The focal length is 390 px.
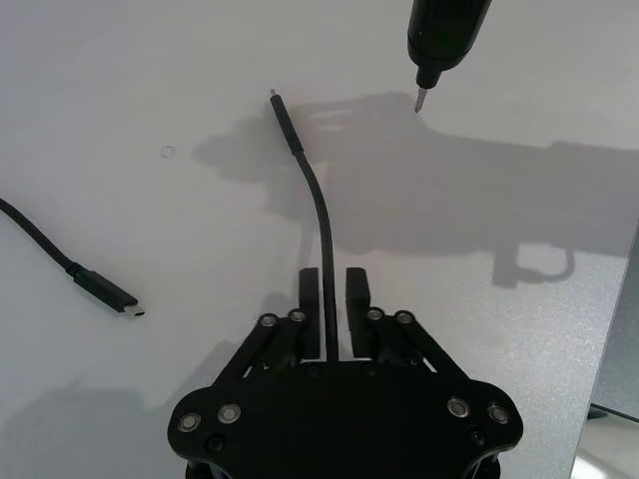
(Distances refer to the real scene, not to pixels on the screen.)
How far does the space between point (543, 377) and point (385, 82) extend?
18.4cm

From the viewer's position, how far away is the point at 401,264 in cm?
19.5

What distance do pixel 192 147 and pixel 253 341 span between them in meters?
0.133

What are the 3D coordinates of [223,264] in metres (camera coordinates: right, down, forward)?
(-0.048, 0.012, 0.197)

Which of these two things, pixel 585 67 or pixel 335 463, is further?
pixel 585 67

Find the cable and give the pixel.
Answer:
[318, 200]

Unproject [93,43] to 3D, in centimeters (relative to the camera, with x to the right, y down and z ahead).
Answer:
(-14.5, -12.7, 25.0)

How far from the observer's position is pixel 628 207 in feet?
0.696

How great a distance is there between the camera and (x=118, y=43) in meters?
0.251

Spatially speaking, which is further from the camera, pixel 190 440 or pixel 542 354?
pixel 542 354

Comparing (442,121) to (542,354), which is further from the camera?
(442,121)

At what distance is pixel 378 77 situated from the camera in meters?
0.244

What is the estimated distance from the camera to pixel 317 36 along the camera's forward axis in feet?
0.846

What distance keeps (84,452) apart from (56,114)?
0.606 ft

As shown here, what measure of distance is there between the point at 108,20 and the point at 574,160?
304 millimetres

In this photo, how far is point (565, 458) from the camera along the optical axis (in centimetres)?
16.5

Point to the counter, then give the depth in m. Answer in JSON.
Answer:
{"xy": [121, 81], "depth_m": 0.240}

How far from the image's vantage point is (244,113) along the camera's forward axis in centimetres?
23.5

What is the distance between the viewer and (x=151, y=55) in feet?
0.816
